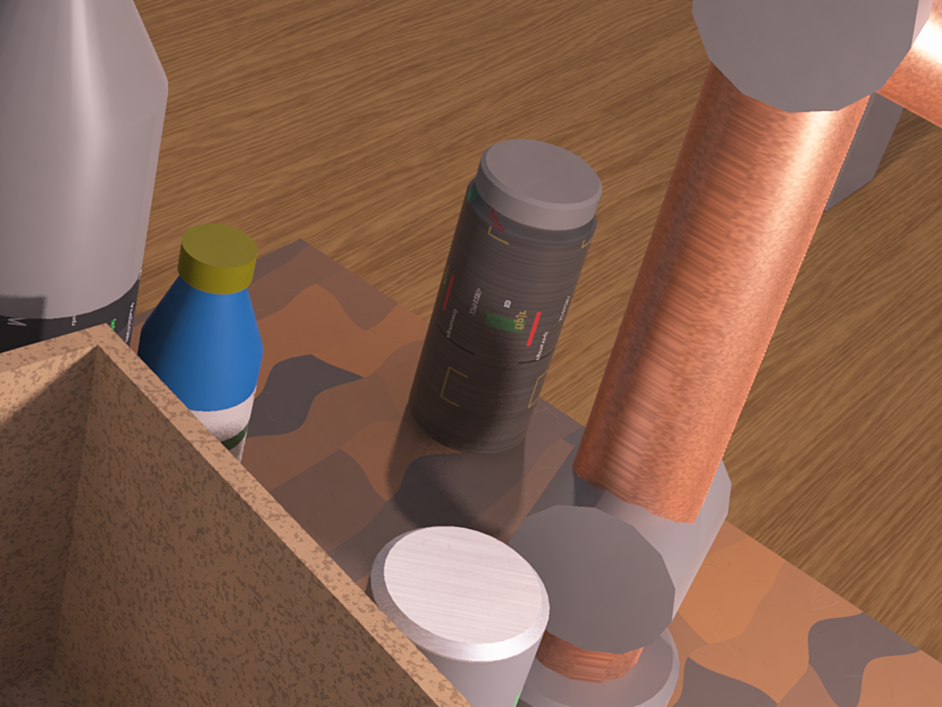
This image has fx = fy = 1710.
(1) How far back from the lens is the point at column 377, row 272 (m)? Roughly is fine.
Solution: About 2.42 m.
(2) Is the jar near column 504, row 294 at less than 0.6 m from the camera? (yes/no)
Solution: no
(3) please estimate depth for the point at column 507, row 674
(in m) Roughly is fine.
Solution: 0.60 m or so.
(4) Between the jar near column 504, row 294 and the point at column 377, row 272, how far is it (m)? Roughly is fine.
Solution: It's about 1.63 m.
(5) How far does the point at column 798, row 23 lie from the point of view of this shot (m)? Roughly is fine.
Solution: That's 0.52 m.
